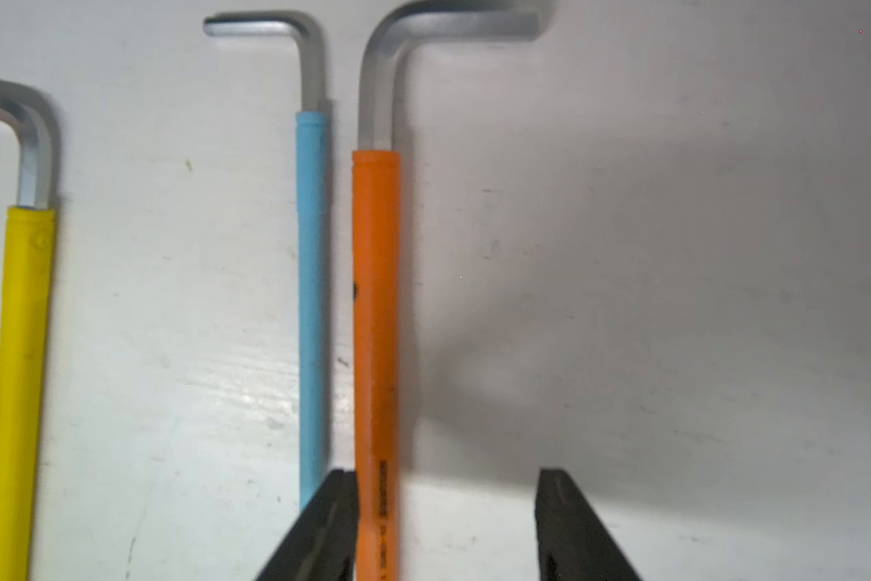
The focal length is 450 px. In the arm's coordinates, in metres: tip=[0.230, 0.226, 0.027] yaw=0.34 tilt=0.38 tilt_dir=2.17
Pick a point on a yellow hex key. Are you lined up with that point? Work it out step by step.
Yellow hex key: pixel (13, 105)
Going straight down, the gripper lands at: (448, 432)
Error right in the picture ≈ -0.113 m
Error up in the picture ≈ 0.080 m
Picture right, in the arm's axes = (cos(yaw), sin(yaw)) = (cos(0.34), sin(0.34)) = (0.943, 0.333)
Picture up, in the arm's axes = (-sin(yaw), cos(yaw)) = (-0.333, 0.943)
Move = error right × picture right + error up × picture up = -0.113 × (0.943, 0.333) + 0.080 × (-0.333, 0.943) = (-0.133, 0.038) m
Target = tip + move = (0.230, 0.226) + (-0.133, 0.038) = (0.097, 0.264) m
Distance to move = √((-0.133)² + 0.038²) = 0.138 m
Lined up (within 0.02 m)? 0.138 ≥ 0.02, so no
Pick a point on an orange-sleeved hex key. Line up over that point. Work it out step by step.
Orange-sleeved hex key: pixel (499, 17)
Going straight down, the gripper lands at: (448, 432)
Error right in the picture ≈ 0.012 m
Error up in the picture ≈ 0.098 m
Picture right, in the arm's axes = (cos(yaw), sin(yaw)) = (cos(0.34), sin(0.34)) = (0.943, 0.333)
Picture up, in the arm's axes = (-sin(yaw), cos(yaw)) = (-0.333, 0.943)
Move = error right × picture right + error up × picture up = 0.012 × (0.943, 0.333) + 0.098 × (-0.333, 0.943) = (-0.021, 0.096) m
Target = tip + move = (0.230, 0.226) + (-0.021, 0.096) = (0.209, 0.322) m
Distance to move = √((-0.021)² + 0.096²) = 0.098 m
Lined up to begin with (within 0.02 m)? 0.098 ≥ 0.02, so no
